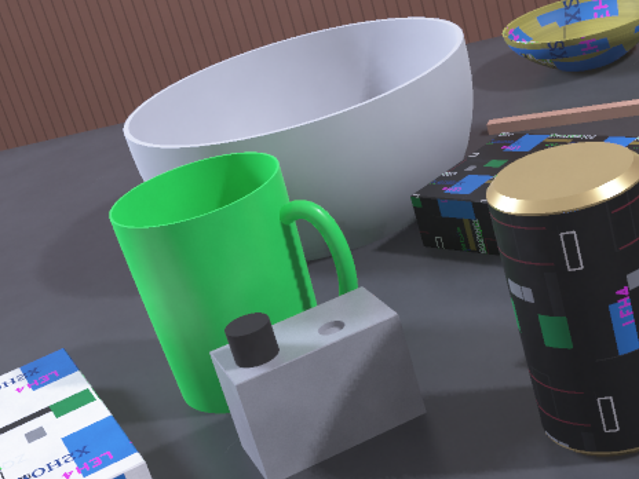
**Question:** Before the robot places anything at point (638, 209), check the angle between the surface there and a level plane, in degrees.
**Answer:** 90

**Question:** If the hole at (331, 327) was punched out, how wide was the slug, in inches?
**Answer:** 0.5

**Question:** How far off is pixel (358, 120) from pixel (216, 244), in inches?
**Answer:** 6.9

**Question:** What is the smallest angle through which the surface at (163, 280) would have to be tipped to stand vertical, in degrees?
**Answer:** 2

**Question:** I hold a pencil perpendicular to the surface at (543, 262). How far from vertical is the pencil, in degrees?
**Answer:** 90

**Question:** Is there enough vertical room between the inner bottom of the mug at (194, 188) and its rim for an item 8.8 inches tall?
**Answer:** No.

